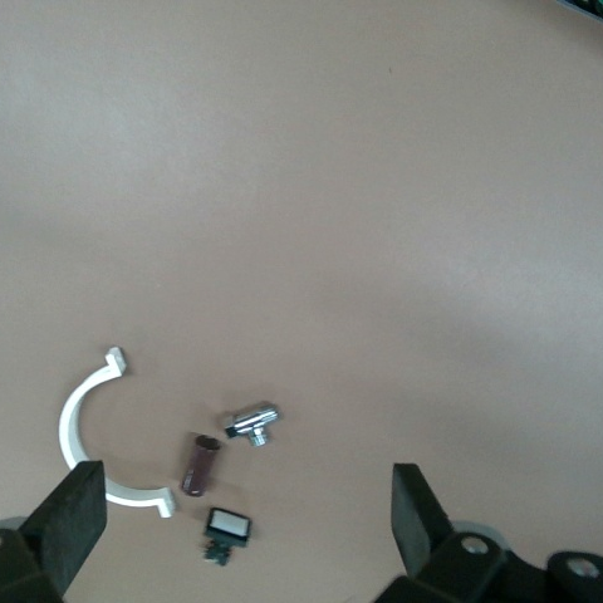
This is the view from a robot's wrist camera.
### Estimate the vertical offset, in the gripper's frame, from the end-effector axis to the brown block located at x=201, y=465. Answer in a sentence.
The gripper's vertical error to the brown block located at x=201, y=465, expressed in its own frame, is 14.4 cm down.

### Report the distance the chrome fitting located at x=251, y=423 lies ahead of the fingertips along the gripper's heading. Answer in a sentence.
In the pointing direction, the distance still to close between the jaws and the chrome fitting located at x=251, y=423 is 35.7 cm.

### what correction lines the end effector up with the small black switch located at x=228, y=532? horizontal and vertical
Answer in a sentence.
Lining the jaws up with the small black switch located at x=228, y=532 requires a translation of 4.7 cm left and 22.2 cm down.

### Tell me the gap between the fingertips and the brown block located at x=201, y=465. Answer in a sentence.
The distance from the fingertips to the brown block located at x=201, y=465 is 39.4 cm.

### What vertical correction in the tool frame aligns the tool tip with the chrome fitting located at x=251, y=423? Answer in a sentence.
The up/down offset of the chrome fitting located at x=251, y=423 from the tool axis, in the end effector's frame, is 9.6 cm down.

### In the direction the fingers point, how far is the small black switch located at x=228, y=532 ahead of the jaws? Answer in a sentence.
Along where the gripper points, the separation between its tips and the small black switch located at x=228, y=532 is 36.0 cm.

